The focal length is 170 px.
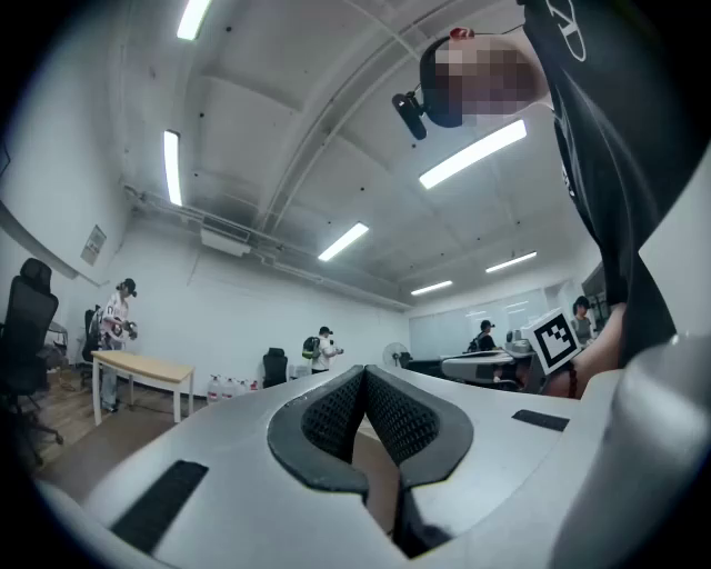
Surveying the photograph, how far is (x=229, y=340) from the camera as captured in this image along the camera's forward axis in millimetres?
2699

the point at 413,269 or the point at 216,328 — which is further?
the point at 413,269

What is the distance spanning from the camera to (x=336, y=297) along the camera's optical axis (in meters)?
4.729

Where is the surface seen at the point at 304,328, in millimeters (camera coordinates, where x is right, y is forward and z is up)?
(-1356, 3853, -1085)

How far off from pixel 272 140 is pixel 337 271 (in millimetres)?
3545

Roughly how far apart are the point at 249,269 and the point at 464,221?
5.061 m

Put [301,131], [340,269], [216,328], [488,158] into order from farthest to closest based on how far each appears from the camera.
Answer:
[340,269] → [216,328] → [488,158] → [301,131]

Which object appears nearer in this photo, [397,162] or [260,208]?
[397,162]

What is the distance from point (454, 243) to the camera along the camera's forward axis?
4.216 metres

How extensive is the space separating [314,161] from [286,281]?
279.0 centimetres

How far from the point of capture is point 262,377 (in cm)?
287.8

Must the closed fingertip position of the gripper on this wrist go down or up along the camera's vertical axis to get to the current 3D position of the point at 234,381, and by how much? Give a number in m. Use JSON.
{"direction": "down", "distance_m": 1.726}

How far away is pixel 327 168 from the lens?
2.328 meters

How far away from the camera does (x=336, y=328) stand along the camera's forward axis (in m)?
4.398

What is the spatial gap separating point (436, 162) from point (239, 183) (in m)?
3.220

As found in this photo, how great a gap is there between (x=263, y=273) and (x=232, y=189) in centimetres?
192.8

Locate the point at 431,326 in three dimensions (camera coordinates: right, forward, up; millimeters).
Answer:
(2462, 5530, -1498)

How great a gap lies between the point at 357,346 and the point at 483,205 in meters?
4.735

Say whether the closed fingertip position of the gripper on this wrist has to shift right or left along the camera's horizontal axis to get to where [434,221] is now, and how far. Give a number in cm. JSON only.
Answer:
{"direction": "right", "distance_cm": 165.3}

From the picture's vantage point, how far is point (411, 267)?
5.435 m

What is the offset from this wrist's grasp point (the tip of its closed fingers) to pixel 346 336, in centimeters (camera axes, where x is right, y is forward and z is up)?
(-42.9, 441.0, -141.2)

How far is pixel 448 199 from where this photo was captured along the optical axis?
2901 mm

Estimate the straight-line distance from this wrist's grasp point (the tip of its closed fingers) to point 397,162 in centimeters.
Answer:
293.5

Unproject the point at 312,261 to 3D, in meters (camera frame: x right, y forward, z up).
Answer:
(-1.310, 4.405, 0.590)

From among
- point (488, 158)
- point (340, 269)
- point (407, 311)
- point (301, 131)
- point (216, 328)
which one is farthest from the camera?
point (407, 311)

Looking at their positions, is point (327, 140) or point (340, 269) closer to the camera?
point (327, 140)

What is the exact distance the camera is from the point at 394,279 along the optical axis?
6.185 metres
